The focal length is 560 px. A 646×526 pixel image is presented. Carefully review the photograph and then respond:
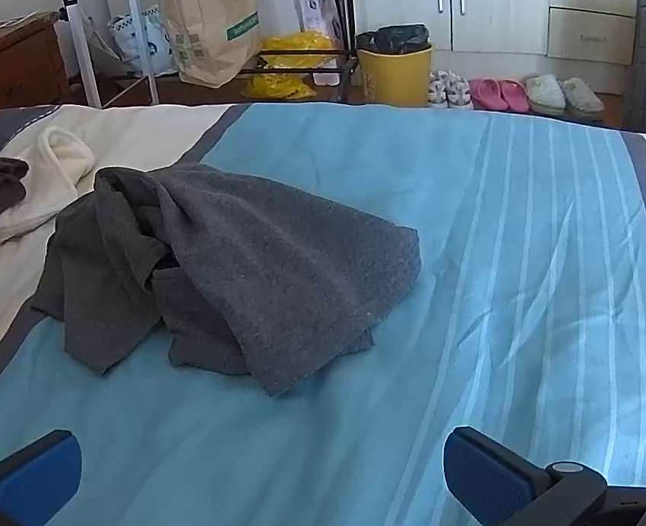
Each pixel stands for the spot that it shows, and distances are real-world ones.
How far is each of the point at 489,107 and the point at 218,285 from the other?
5.245 ft

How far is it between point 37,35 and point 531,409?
1377 millimetres

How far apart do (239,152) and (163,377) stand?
1.115ft

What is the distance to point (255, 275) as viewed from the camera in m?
0.37

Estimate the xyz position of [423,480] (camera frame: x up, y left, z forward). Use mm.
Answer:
(-114, -56, 282)

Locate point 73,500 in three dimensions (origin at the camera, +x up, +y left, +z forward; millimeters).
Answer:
(-140, 147, 291)

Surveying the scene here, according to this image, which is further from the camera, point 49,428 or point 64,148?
point 64,148

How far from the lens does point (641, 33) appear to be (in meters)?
1.26

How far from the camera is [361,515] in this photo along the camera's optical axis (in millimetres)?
267

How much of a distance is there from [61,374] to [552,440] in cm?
33.1

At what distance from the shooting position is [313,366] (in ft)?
1.12

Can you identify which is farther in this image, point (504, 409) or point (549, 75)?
point (549, 75)

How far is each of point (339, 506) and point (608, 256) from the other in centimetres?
30.5

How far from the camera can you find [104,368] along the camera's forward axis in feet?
1.20

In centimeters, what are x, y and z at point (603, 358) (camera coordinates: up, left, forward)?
(-5.8, -18.6, 33.6)

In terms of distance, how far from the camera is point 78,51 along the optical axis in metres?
1.32

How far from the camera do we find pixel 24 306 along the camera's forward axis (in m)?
0.43

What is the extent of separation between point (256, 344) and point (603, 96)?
197.6 cm

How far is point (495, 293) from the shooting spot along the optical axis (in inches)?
15.77

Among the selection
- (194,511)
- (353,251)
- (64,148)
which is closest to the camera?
(194,511)

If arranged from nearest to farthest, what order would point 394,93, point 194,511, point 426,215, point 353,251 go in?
point 194,511, point 353,251, point 426,215, point 394,93

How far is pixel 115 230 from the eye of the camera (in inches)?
15.70

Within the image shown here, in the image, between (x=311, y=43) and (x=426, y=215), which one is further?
(x=311, y=43)
